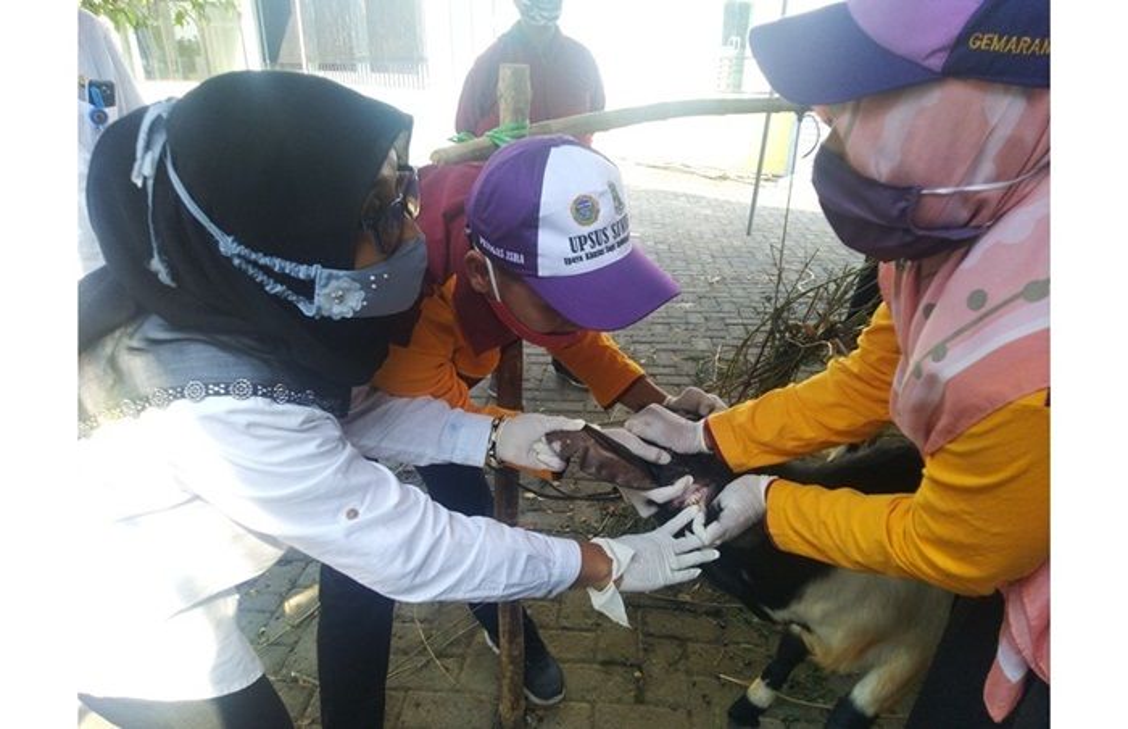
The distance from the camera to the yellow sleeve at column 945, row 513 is 72 cm.
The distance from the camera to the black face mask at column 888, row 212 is 69 cm.
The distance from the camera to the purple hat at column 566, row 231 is 89 cm.
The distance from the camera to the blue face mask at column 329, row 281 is 72 cm.
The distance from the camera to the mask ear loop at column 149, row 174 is 68 cm.
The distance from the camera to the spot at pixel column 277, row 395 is 73 cm.
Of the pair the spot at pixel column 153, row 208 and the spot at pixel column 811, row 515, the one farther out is the spot at pixel column 811, row 515.
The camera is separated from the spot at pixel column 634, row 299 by 94 cm.
